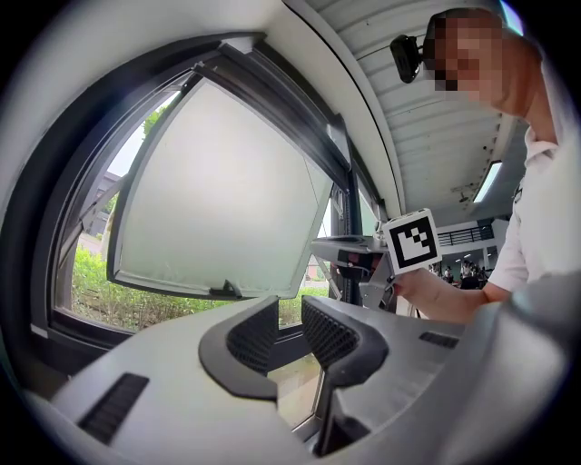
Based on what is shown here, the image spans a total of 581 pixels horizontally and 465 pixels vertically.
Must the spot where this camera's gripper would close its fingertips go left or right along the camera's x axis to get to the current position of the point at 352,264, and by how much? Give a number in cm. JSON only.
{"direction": "right", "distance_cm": 8.9}

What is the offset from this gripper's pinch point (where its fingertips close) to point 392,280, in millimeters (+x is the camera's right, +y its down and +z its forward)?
(126, 11, 36)

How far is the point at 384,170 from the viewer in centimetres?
155.3

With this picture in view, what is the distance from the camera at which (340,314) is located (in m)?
0.07

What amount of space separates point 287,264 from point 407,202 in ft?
11.08

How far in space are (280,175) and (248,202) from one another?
0.648 ft

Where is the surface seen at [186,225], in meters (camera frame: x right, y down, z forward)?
(-0.335, -0.016, 0.389)

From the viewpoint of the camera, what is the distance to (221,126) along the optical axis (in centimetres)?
39.4

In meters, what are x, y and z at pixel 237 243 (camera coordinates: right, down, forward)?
(-0.200, 0.052, 0.515)

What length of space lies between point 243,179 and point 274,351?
0.54 metres

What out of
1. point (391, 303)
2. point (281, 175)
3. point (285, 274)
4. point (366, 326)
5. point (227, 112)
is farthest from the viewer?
point (285, 274)

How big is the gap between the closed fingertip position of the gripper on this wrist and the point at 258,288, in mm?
558

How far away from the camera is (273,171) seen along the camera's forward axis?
569mm

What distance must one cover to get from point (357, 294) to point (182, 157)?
33.27 inches

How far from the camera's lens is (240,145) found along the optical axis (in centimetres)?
45.6

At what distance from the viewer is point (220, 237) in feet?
1.53

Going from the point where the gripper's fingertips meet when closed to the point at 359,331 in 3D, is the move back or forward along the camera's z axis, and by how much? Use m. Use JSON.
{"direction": "back", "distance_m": 0.058}

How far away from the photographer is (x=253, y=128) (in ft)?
1.55

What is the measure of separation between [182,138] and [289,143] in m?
0.45

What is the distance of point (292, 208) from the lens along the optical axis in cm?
67.0

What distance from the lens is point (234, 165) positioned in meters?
0.46

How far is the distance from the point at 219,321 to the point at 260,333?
0.03 metres

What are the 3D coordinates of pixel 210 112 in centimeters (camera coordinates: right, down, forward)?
(-27.8, -42.2, 35.4)

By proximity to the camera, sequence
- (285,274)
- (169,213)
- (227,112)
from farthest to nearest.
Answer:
(285,274) > (227,112) > (169,213)

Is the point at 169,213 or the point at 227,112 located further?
the point at 227,112

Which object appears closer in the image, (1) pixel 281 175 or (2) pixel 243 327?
(2) pixel 243 327

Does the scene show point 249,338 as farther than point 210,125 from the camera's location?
No
